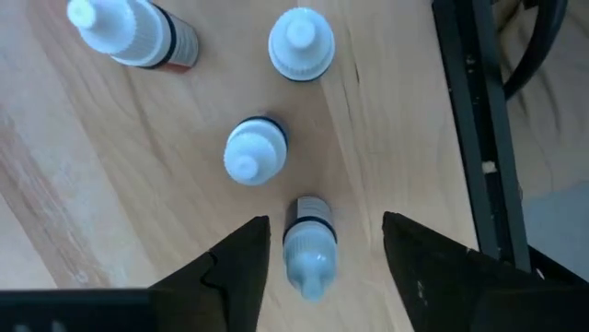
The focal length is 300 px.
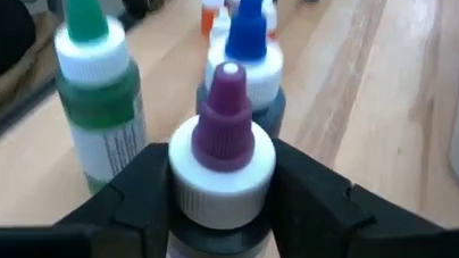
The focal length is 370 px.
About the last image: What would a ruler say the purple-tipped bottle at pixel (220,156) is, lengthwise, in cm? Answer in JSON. {"value_cm": 2.4}
